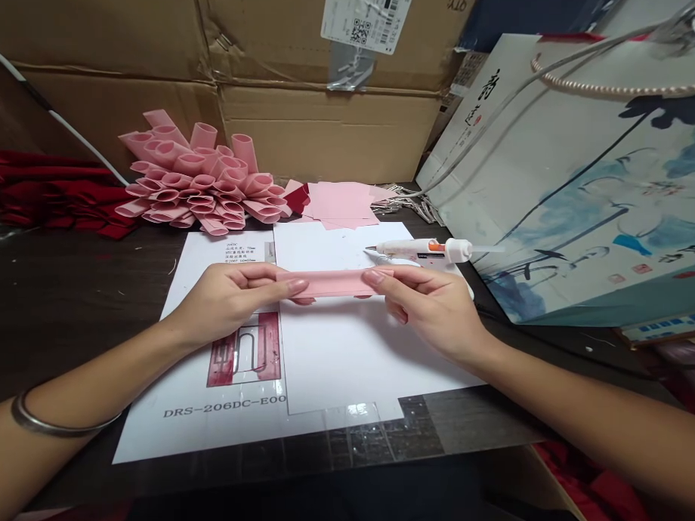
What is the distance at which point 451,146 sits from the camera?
428mm

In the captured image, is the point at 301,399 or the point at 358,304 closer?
the point at 301,399

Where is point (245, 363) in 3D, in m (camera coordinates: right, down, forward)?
(-0.092, 0.123, 0.206)

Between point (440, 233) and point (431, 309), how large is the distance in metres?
0.262

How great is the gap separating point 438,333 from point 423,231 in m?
0.262

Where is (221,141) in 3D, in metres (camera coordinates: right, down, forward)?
(-0.175, -0.219, 0.318)

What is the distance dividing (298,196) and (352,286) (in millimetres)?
259

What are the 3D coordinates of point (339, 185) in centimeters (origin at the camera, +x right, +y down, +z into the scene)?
(-1.6, -17.1, 41.8)

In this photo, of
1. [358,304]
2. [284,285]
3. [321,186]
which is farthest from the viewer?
[321,186]

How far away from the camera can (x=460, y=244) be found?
0.246 meters

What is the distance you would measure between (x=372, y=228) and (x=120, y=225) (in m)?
0.346

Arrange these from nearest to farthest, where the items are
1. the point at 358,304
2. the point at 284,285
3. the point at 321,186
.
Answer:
the point at 284,285, the point at 358,304, the point at 321,186

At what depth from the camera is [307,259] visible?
309mm

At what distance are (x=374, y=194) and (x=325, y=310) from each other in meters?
0.285

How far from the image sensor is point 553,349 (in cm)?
27.6

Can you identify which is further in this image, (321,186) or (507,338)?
(321,186)

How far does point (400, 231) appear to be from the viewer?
39.4 cm

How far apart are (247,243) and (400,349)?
0.819 ft

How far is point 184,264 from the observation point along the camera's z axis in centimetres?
27.4

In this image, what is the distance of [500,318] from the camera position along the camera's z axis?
0.295 meters

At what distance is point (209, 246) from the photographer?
0.993 ft

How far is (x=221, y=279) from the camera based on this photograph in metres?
0.181
